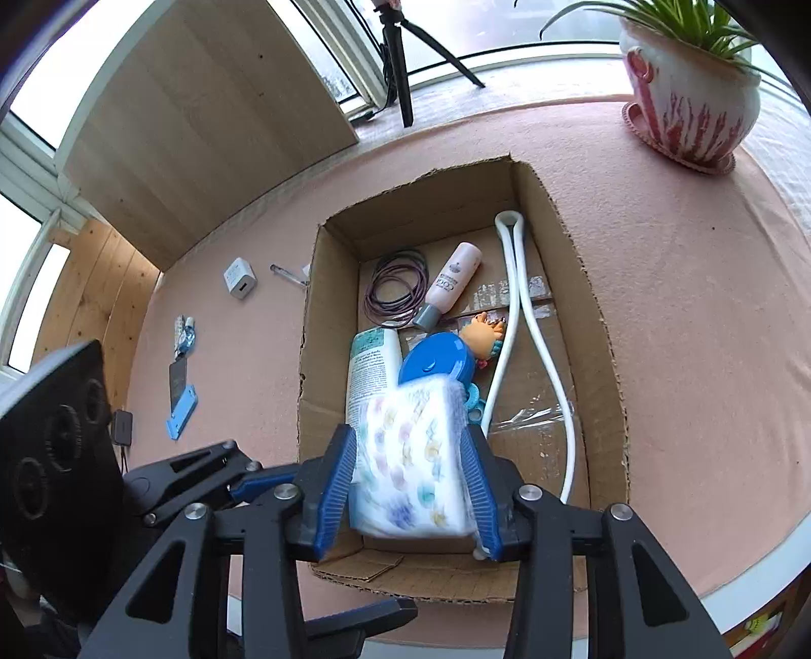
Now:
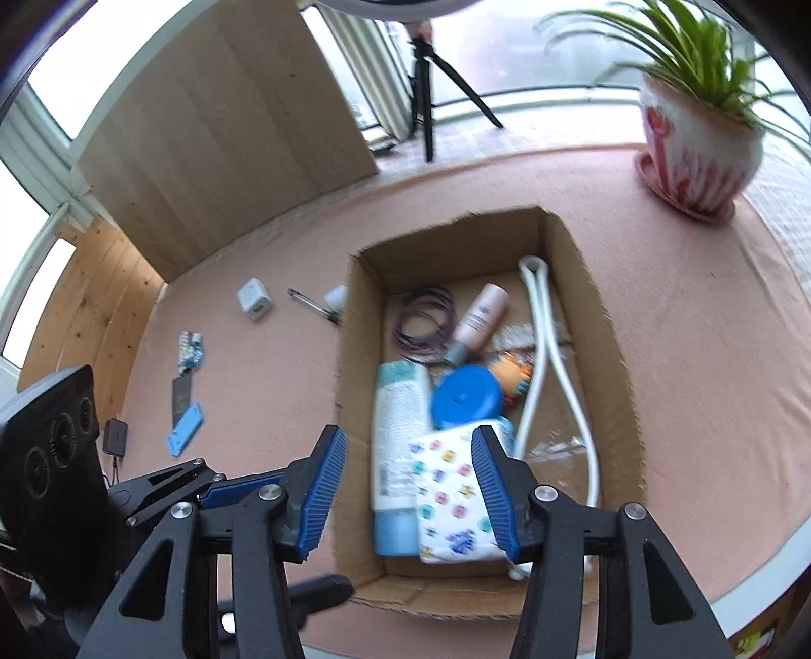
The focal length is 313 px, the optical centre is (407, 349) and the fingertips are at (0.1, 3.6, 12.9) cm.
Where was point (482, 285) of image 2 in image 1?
[456, 244]
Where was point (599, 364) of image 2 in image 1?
[578, 323]
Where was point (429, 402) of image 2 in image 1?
[398, 368]
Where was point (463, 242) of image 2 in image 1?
[432, 200]
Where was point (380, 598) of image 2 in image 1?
[347, 574]
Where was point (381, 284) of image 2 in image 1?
[355, 250]
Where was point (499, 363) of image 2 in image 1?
[470, 325]
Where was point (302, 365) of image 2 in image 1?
[284, 339]
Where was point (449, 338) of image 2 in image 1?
[422, 301]
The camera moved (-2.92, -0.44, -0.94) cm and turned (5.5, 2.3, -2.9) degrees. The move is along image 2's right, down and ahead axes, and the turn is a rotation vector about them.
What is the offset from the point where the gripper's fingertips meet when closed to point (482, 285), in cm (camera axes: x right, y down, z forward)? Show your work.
In image 1: (456, 244)
Lens distortion: small
Without the rotation = (456, 244) rotated by (-5.5, -2.3, 2.9) degrees = (446, 279)
Disparity in x = 446 - 482 = -36 px
Pixels from centre = 446 - 407 = 39 px
Depth = (focal length · move right - pixels from centre · move ahead) / disparity = (313 · (-2.92) - 39 · (-0.94)) / (-36) = (-913.96 - (-36.66)) / (-36) = -877.3 / (-36) = 24.4 cm
Right of the camera ≈ 6.0 cm
Down from the camera ≈ -5.2 cm
Offset = (right, down, depth) - fingertips = (6.0, -5.2, 24.4) - (0.1, 3.6, 12.9) = (5.9, -8.8, 11.5) cm
Between the fingers? no
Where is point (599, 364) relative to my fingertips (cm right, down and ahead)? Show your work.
In image 1: (578, 323)
Lens distortion: too large to triangulate
Depth ≈ 16.4 cm
Right of the camera ≈ 11.6 cm
Down from the camera ≈ 0.9 cm
Offset = (right, down, depth) - fingertips = (11.6, 0.9, 16.4) - (0.1, 3.6, 12.9) = (11.5, -2.7, 3.5) cm
Between the fingers? no
